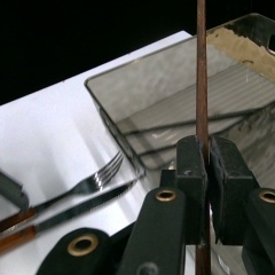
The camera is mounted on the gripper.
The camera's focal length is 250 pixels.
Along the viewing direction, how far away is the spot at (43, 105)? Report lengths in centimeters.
roughly 40.4 centimeters
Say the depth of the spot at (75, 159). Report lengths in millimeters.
roughly 318 millimeters
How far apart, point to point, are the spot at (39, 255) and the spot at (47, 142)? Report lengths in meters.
roughly 0.146 meters
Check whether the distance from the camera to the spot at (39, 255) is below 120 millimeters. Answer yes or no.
no
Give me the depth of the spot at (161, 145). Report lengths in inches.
roughly 11.9 inches
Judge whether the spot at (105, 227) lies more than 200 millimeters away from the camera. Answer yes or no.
yes
